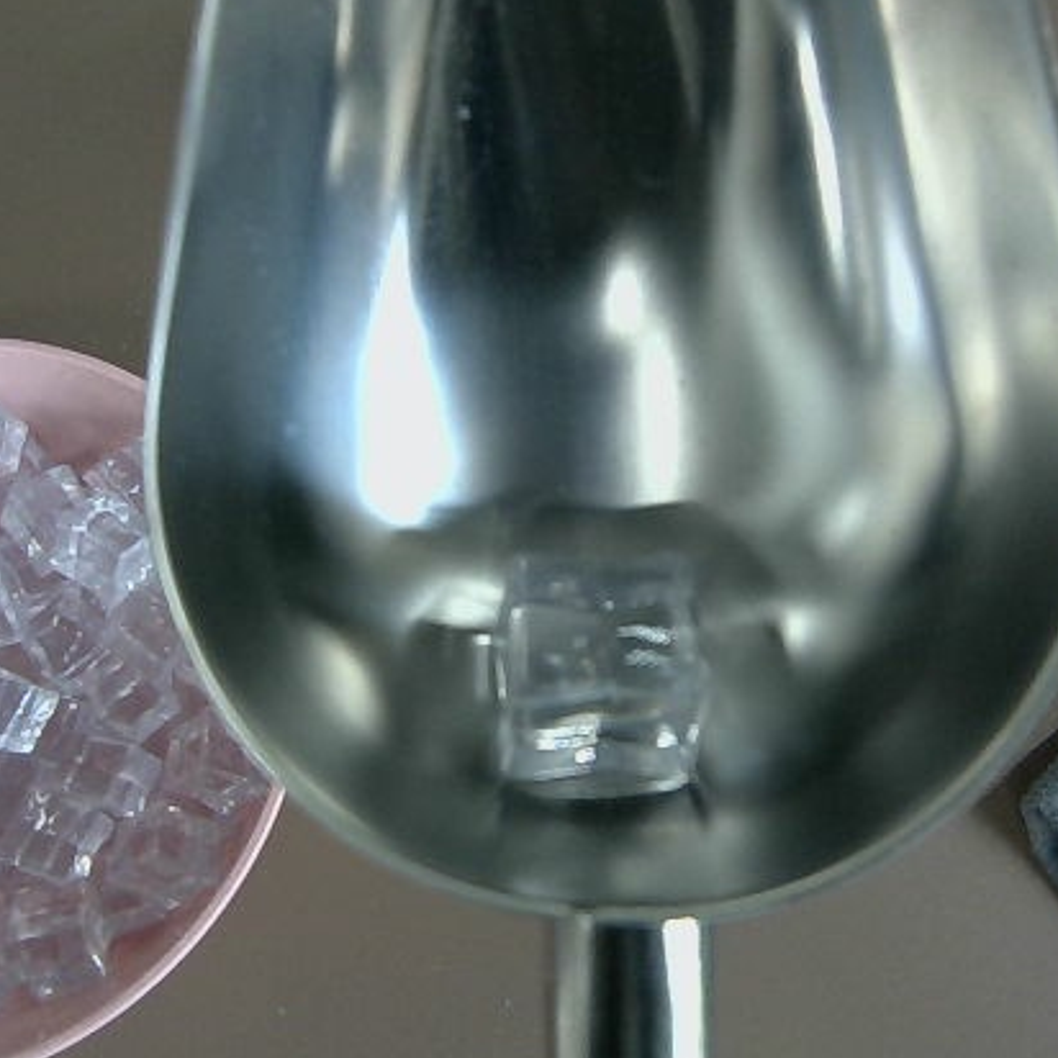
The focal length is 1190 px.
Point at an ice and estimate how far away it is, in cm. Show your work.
Position in the image: (602, 671)
Opposite edges: (600, 563), (600, 797)
Size in the image = 797 - 563 = 234 px
Actual size: about 2.7 cm
Depth = focal length * actual size / size in the image = 1190 * 2.7 / 234 = 13.7 cm
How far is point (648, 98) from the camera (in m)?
0.148
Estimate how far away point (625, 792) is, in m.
0.131
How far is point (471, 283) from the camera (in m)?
0.150
